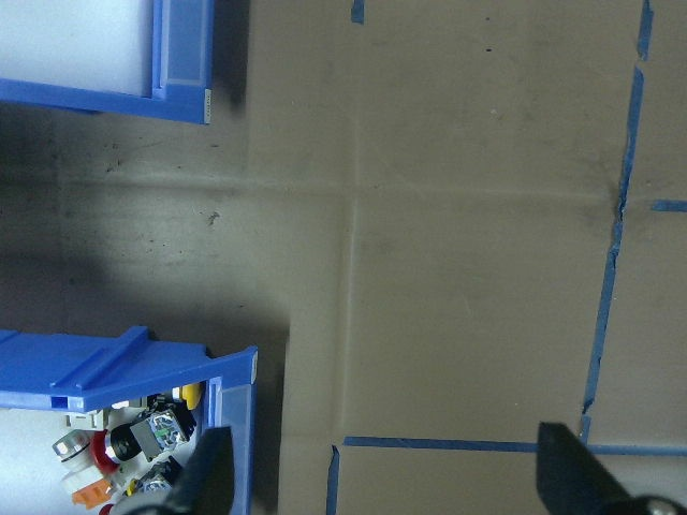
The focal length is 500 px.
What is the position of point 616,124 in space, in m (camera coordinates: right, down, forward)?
(0.230, -0.113, 0.424)

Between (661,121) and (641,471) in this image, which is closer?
(661,121)

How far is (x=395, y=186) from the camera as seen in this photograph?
1.413ft

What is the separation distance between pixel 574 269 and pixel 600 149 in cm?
10.7

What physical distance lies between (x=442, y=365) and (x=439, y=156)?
192mm

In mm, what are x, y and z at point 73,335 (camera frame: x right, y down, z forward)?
(-249, 71, 449)

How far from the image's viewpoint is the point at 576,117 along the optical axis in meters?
0.423

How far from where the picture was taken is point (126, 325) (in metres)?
0.450

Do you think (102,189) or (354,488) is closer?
(102,189)

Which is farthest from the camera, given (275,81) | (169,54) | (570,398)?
(570,398)

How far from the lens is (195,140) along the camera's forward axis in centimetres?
42.0

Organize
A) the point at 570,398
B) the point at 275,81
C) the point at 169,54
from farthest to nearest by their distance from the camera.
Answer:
the point at 570,398 > the point at 275,81 > the point at 169,54

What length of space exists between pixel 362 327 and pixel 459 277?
10.0 centimetres

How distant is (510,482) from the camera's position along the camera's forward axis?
48.7 cm

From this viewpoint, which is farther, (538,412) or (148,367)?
(538,412)

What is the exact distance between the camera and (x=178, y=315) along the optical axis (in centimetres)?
44.9

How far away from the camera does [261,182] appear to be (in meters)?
0.428

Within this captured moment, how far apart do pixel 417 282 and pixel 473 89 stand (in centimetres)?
17.2

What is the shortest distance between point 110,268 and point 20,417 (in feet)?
0.521

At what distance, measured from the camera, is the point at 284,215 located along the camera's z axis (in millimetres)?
434

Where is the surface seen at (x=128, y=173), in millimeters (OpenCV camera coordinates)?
(-188, -71, 425)

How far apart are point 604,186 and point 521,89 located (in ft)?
0.371

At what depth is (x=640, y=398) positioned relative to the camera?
473 millimetres
